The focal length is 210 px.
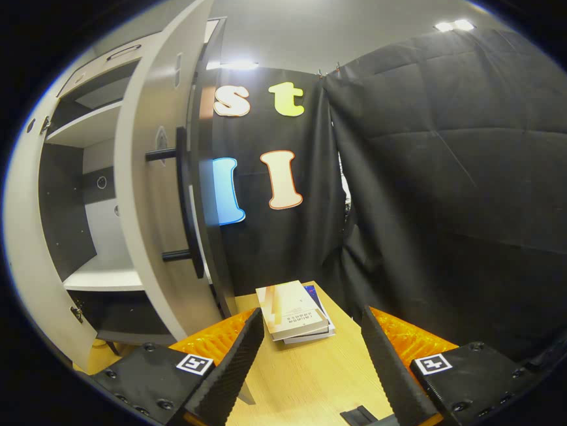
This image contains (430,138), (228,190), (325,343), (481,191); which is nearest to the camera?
(481,191)

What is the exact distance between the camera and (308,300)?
626 millimetres

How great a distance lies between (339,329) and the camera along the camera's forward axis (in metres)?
0.64

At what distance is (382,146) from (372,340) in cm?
78.1

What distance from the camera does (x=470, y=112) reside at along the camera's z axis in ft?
1.10

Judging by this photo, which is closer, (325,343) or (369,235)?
(325,343)

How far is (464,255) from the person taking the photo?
0.44 metres

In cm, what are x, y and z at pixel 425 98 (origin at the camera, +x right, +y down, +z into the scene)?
(44.8, -44.9, 46.3)

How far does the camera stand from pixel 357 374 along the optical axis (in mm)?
402

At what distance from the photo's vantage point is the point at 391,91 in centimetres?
58.2

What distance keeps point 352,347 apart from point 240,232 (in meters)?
0.70

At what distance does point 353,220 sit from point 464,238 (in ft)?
1.98

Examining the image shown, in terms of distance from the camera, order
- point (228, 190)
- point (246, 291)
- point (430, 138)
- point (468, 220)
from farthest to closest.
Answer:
1. point (246, 291)
2. point (228, 190)
3. point (430, 138)
4. point (468, 220)

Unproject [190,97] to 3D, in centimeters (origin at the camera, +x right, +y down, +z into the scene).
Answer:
(-18.4, -24.7, 30.5)

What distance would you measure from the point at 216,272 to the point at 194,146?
0.908 ft

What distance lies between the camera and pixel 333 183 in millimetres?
1009

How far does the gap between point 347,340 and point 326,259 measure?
535 millimetres

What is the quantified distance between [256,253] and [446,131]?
0.94 m

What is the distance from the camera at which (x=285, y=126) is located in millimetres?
959

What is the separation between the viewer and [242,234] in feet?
2.99

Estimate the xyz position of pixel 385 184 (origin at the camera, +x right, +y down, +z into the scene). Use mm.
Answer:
(402, -133, 737)

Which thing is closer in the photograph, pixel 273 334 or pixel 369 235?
pixel 273 334
